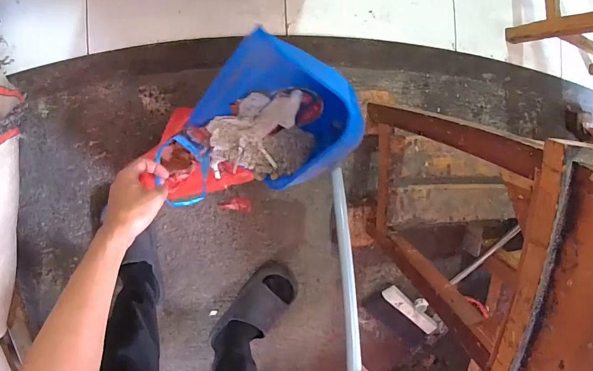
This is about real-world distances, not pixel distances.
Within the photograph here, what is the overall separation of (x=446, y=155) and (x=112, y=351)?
75.6 cm

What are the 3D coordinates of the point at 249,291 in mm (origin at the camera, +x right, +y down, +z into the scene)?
(-112, 249, 889)

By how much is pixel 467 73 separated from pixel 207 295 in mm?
862

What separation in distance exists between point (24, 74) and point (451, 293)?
0.93m

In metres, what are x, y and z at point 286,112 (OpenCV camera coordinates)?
(-0.015, -0.115, 0.601)

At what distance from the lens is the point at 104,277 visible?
358 mm

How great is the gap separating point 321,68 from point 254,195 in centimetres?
40.6

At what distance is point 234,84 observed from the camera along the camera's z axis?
558 millimetres

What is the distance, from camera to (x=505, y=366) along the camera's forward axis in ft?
1.22

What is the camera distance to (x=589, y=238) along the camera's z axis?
11.08 inches

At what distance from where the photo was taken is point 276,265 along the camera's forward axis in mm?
882

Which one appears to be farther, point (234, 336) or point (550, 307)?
point (234, 336)

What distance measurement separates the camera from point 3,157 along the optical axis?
21.25 inches

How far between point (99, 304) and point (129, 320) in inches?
14.87

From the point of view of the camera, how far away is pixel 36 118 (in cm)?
71.2

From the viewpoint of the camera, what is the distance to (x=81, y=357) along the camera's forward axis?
293 mm

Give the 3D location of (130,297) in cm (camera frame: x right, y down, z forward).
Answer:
(-34.1, 22.1, 71.3)

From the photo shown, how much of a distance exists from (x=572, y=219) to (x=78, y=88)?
869 millimetres

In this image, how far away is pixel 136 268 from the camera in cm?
75.7
